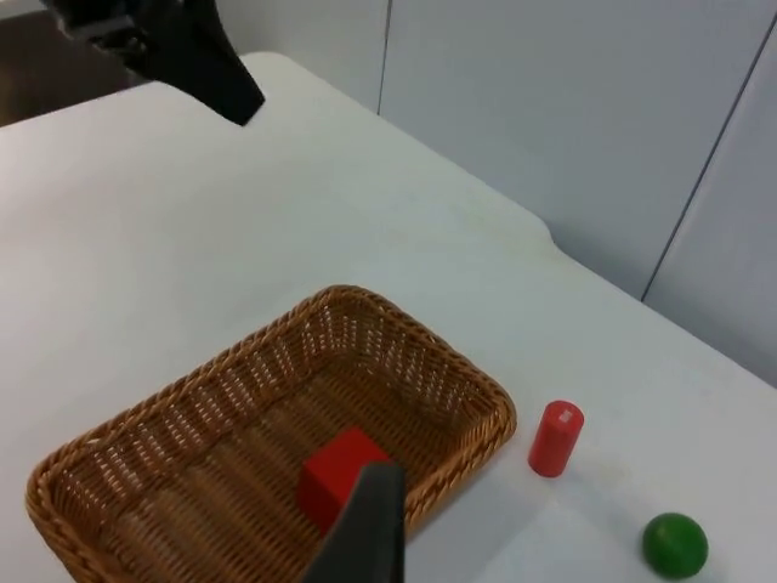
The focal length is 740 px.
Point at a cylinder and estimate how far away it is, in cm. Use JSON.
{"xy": [555, 439], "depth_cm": 55.0}
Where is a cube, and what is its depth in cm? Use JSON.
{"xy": [341, 475], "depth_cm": 48.2}
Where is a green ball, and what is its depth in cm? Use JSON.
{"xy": [676, 544], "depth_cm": 51.2}
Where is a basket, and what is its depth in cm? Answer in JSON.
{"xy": [147, 425], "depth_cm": 50.6}
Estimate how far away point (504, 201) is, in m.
0.856
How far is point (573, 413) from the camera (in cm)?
55.2
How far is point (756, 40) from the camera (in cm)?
59.9
